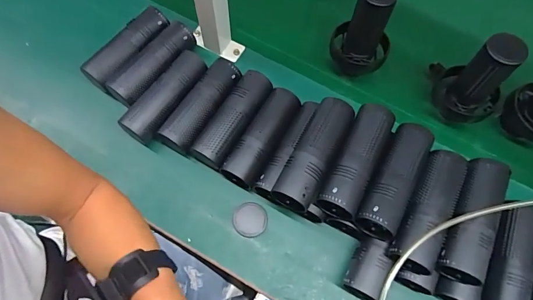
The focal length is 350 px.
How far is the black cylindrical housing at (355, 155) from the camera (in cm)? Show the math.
Edges: (380, 105), (332, 215)
Real size ~ 16.8 cm
Apparent size = sqrt((380 - 332)**2 + (215 - 105)**2) = 120 px
Distance from the camera = focal length * real size / apparent size = 350 * 16.8 / 120 = 49.0 cm
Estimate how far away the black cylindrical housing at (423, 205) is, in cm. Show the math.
Edges: (448, 151), (407, 270)
Real size ~ 16.6 cm
Apparent size = sqrt((448 - 407)**2 + (270 - 151)**2) = 126 px
Distance from the camera = focal length * real size / apparent size = 350 * 16.6 / 126 = 46.1 cm
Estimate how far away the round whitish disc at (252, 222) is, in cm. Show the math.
Edges: (250, 201), (250, 238)
Real size ~ 5.5 cm
Apparent size = 238 - 201 = 37 px
Distance from the camera = focal length * real size / apparent size = 350 * 5.5 / 37 = 52.0 cm
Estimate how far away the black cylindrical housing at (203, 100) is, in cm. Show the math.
Edges: (228, 60), (169, 146)
Real size ~ 17.0 cm
Apparent size = sqrt((228 - 169)**2 + (146 - 60)**2) = 104 px
Distance from the camera = focal length * real size / apparent size = 350 * 17.0 / 104 = 57.2 cm
